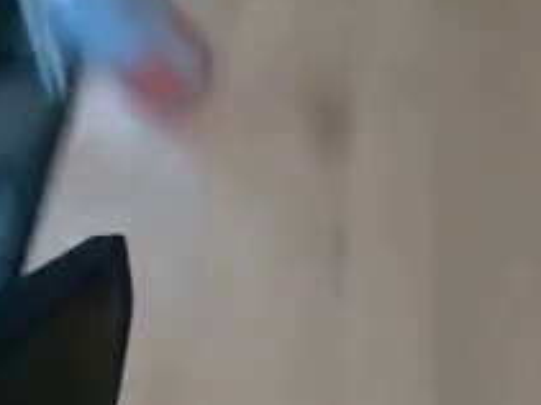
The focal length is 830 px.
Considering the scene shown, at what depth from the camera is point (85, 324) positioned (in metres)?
0.089

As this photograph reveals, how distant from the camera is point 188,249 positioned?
49.3cm

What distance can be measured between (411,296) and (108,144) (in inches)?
10.50

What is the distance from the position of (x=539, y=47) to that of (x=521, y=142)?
0.198 ft

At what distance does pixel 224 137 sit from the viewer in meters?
0.524

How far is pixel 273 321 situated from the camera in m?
0.436

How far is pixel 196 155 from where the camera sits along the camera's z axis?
0.530 meters

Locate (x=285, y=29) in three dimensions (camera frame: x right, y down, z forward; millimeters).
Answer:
(11, -116, 547)

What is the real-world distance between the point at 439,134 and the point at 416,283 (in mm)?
86

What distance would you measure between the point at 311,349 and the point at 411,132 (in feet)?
0.426

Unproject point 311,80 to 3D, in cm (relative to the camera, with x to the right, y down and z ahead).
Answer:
(2.6, -7.6, 51.0)

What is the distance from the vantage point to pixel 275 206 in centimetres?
47.5

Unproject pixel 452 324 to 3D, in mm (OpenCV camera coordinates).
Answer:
(84, 55, 384)

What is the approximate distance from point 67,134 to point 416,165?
0.286 metres

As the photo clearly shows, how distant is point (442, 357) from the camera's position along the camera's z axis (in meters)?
0.378

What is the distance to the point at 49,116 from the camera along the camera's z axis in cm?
62.8

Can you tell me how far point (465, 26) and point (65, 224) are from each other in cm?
28.8

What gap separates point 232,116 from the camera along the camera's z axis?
0.531 m
